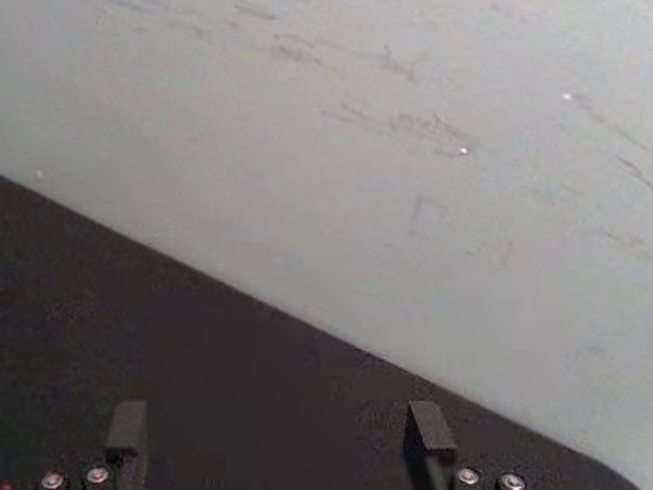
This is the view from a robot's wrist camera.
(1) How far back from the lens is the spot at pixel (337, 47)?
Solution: From the lens, the spot at pixel (337, 47) is about 38.1 cm away.
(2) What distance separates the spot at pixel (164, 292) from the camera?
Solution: The z-distance from the camera to the spot at pixel (164, 292) is 40.7 cm.
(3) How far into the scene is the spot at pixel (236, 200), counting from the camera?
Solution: In this image, the depth of the spot at pixel (236, 200) is roughly 43.0 cm.
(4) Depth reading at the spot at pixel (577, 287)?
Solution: From the lens, the spot at pixel (577, 287) is about 41.8 cm away.
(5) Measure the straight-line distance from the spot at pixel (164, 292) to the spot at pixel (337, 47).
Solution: The distance of the spot at pixel (164, 292) from the spot at pixel (337, 47) is about 18.8 cm.
